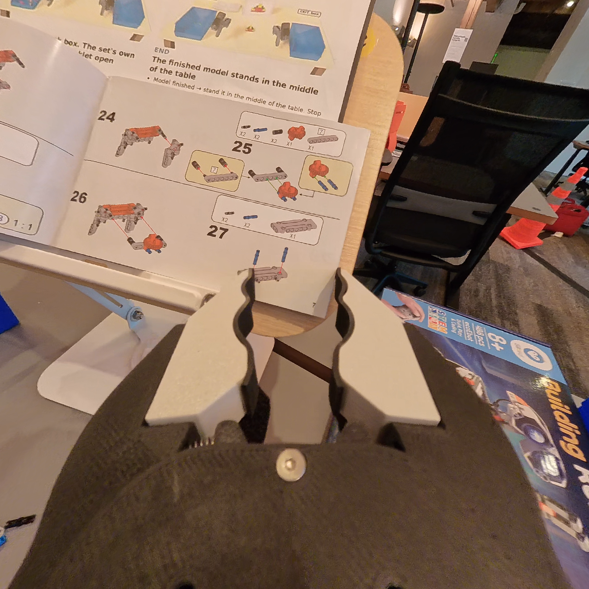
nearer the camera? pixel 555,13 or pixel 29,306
Pixel 29,306
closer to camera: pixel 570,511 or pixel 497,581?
Pixel 497,581
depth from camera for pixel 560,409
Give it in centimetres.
25.7 centimetres
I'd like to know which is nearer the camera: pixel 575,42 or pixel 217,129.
Pixel 217,129
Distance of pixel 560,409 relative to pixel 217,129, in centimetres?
41.0 centimetres
